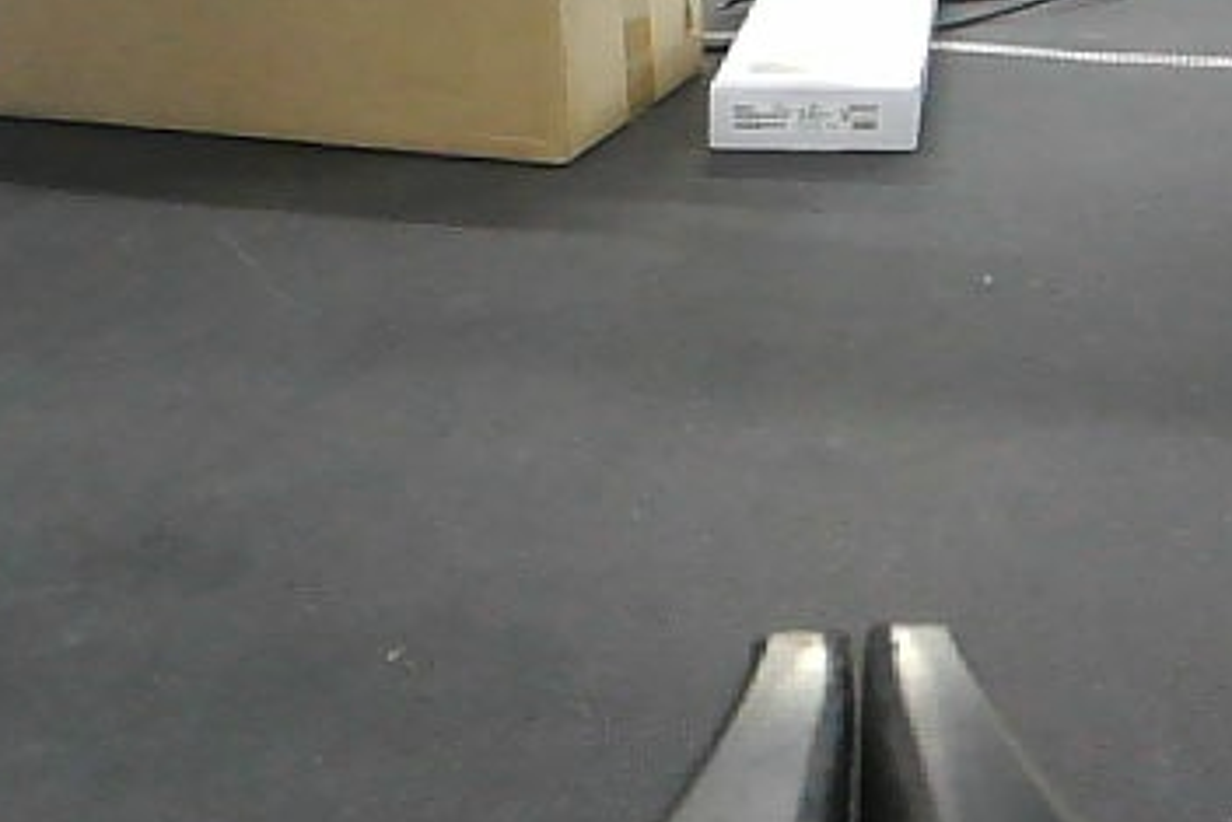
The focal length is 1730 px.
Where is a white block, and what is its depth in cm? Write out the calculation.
Position in the image: (827, 64)
Opposite edges: (740, 34), (929, 34)
Size in the image = 929 - 740 = 189 px
True size ≈ 13.5 cm
Depth = focal length · true size / size in the image = 1730 · 13.5 / 189 = 123.6 cm
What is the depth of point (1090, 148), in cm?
114.6
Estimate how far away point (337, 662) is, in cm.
61.6
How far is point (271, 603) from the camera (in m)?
0.652
